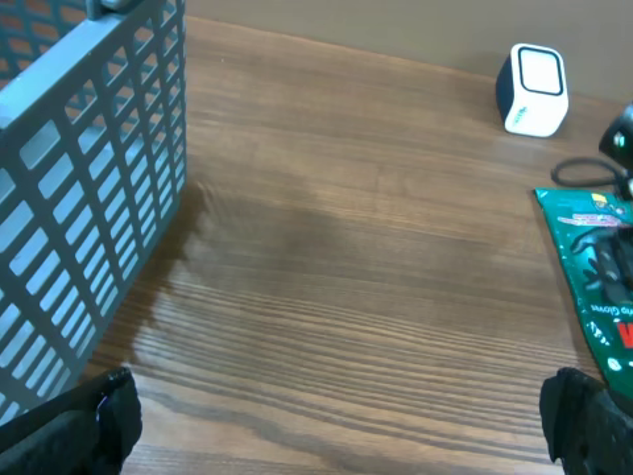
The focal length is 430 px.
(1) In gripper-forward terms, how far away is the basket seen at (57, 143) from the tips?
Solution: Around 15.3 centimeters forward.
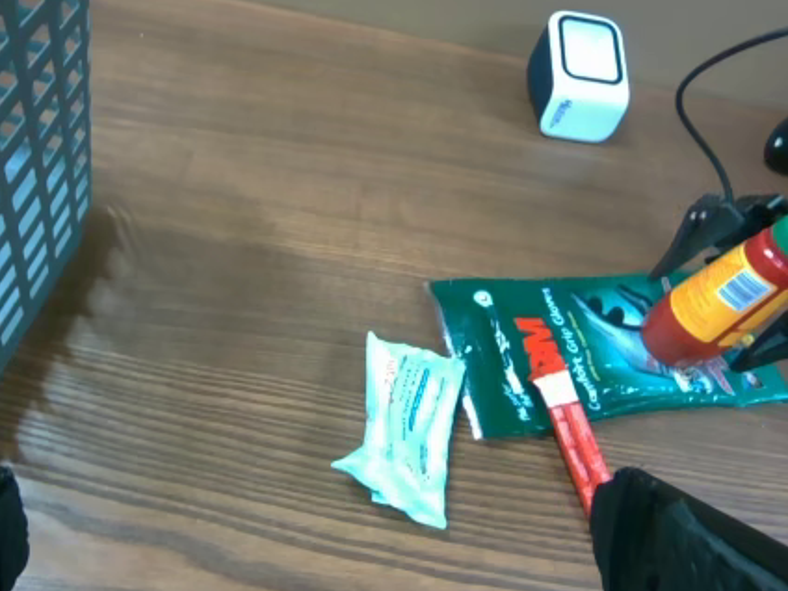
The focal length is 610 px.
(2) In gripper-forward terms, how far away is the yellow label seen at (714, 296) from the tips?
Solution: Around 31.6 centimeters forward.
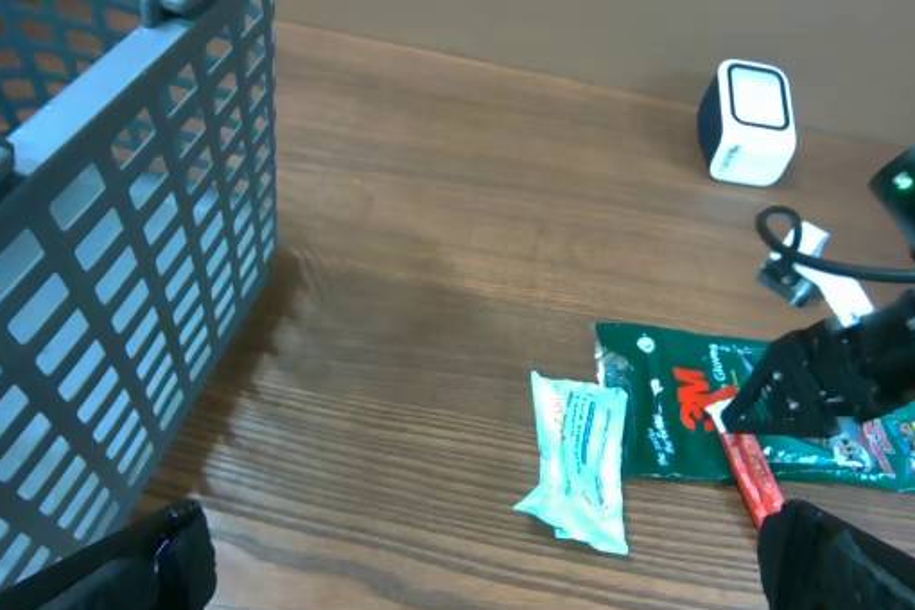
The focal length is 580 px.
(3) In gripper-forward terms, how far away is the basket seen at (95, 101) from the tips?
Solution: Around 15.2 centimeters forward.
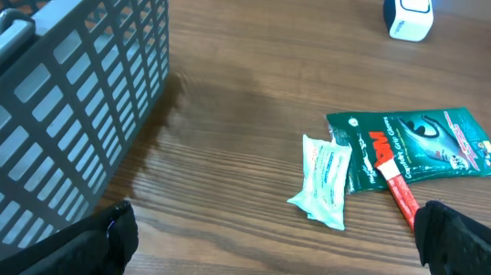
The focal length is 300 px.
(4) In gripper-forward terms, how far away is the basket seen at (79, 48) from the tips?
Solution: Around 15.4 centimeters forward.
